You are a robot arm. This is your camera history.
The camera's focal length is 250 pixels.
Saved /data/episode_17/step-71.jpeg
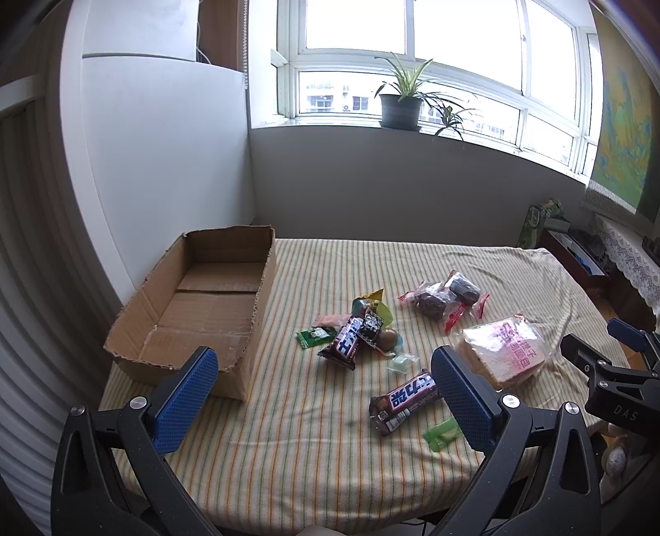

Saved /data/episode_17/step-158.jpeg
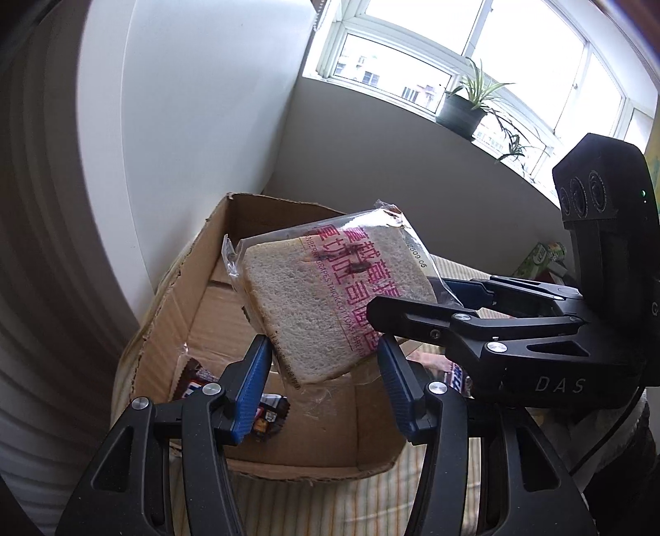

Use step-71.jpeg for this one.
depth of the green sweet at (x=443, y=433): 19cm
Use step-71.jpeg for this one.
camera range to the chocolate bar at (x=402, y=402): 21cm
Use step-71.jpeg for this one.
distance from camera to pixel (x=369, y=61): 103cm
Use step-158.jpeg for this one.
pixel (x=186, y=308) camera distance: 19cm
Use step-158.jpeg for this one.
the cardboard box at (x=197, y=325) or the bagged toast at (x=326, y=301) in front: the bagged toast
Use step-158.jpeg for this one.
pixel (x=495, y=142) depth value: 116cm
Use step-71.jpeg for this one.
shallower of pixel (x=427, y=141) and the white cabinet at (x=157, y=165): the white cabinet at (x=157, y=165)
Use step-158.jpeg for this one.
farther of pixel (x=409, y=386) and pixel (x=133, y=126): pixel (x=133, y=126)
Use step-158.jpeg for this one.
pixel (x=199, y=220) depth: 28cm
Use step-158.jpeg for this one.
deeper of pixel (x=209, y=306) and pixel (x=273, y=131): pixel (x=273, y=131)
